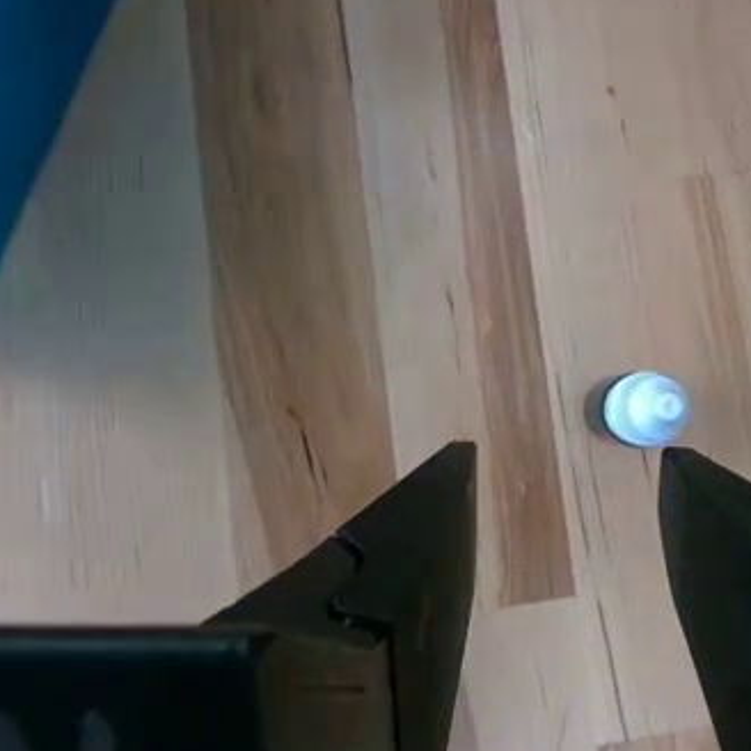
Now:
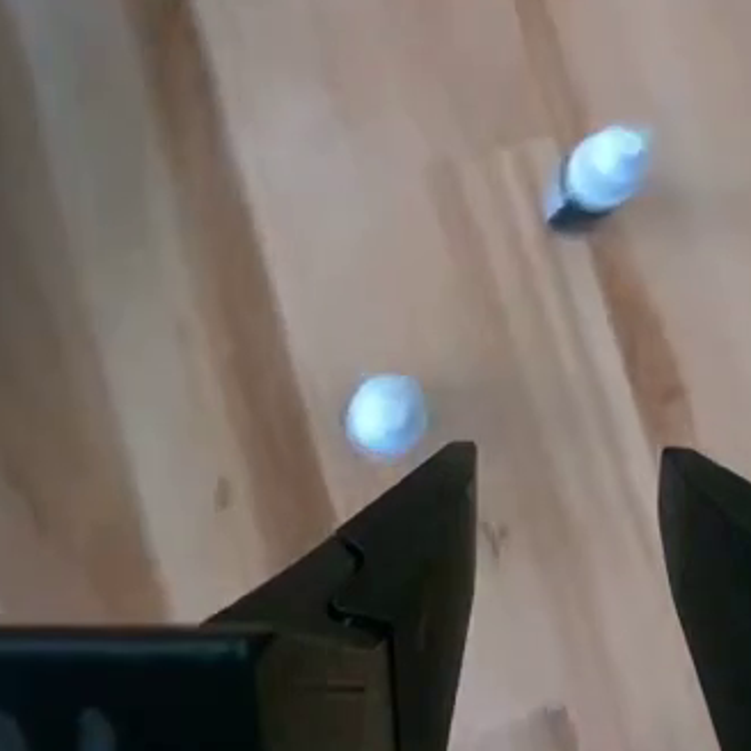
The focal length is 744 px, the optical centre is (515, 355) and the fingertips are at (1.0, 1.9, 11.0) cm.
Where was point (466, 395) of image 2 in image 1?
[703, 405]
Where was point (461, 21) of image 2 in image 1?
[736, 49]
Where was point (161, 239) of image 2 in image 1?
[443, 217]
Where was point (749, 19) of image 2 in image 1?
out of view
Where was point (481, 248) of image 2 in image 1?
[729, 266]
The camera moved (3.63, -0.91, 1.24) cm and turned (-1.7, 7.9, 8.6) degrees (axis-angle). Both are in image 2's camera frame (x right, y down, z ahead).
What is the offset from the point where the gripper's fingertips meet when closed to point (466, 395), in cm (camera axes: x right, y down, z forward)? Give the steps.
Match in image 1: (703, 405)
Lens distortion: small
Without the rotation = (703, 405) rotated by (1.7, -7.9, -8.6) degrees = (601, 362)
Shift in x = 601 - 466 = 135 px
Pixels from centre = 601 - 515 = 86 px
Depth = (focal length × move right - pixels from centre × move ahead) / shift = (744 × 3.63 - 86 × 1.24) / 135 = (2700.72 - 106.64) / 135 = 2594.08 / 135 = 19.2 cm
Right of the camera = (x - centre x) × depth / focal length = (466 - 515) × 19.2 / 744 = -1.3 cm
Down from the camera = (y - centre y) × depth / focal length = (395 - 355) × 19.2 / 744 = 1.0 cm
Offset = (right, down, depth) - fingertips = (-1.3, 1.0, 19.2) - (1.0, 1.9, 11.0) = (-2.3, -0.9, 8.2) cm
Between the fingers? no
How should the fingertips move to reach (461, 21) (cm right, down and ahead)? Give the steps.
Match in image 1: (736, 49)
Lens distortion: small
Without the rotation = (736, 49) rotated by (1.7, -7.9, -8.6) degrees = (582, 10)
Shift in x = 582 - 461 = 121 px
Pixels from centre = 582 - 515 = 67 px
Depth = (focal length × move right - pixels from centre × move ahead) / shift = (744 × 3.63 - 67 × 1.24) / 121 = (2700.72 - 83.08) / 121 = 2617.64 / 121 = 21.6 cm
Right of the camera = (x - centre x) × depth / focal length = (461 - 515) × 21.6 / 744 = -1.6 cm
Down from the camera = (y - centre y) × depth / focal length = (21 - 355) × 21.6 / 744 = -9.7 cm
Offset = (right, down, depth) - fingertips = (-1.6, -9.7, 21.6) - (1.0, 1.9, 11.0) = (-2.6, -11.6, 10.6) cm
Between the fingers? no
